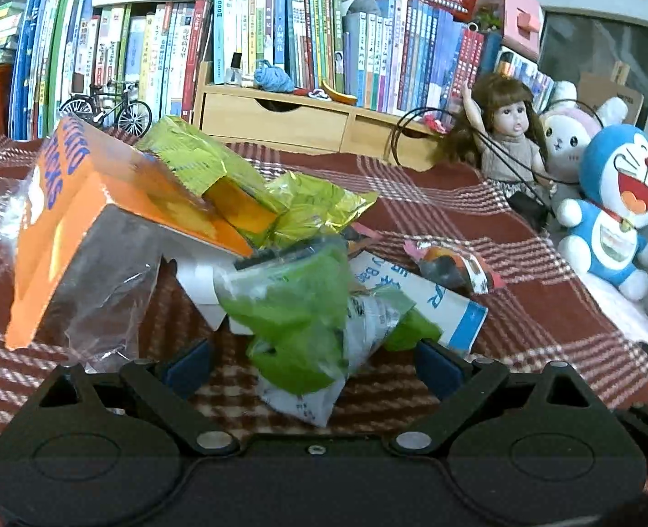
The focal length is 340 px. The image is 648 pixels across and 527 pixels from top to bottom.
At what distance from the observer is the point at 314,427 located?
0.135 metres

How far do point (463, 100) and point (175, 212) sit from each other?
51.8cm

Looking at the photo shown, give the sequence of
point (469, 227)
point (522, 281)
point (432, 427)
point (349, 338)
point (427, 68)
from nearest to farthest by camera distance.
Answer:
point (432, 427)
point (349, 338)
point (522, 281)
point (469, 227)
point (427, 68)

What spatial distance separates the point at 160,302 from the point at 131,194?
0.090 metres

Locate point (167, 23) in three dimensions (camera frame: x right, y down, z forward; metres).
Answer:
(-0.245, -0.380, 0.395)

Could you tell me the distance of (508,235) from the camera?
0.385m

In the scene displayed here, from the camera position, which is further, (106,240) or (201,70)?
(201,70)

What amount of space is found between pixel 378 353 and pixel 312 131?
0.434 metres

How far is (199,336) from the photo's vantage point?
164 mm

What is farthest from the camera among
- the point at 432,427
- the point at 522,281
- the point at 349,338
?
the point at 522,281

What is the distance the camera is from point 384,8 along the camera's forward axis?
0.451 meters

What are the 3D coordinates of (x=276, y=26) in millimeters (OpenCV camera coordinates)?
(-78, -401, 469)

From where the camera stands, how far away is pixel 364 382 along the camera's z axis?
6.43 inches

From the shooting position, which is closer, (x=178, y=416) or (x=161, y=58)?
(x=178, y=416)

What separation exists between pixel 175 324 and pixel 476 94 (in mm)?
548

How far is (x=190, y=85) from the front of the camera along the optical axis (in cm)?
44.7

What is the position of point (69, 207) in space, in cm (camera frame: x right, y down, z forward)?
(-9.2, -2.0, 9.7)

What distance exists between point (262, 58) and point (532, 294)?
0.525 meters

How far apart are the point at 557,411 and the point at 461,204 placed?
17.32 inches

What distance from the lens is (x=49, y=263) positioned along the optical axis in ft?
0.312

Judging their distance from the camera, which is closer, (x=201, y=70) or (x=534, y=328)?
(x=534, y=328)

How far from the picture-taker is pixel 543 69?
0.645m

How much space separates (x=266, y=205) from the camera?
0.149m
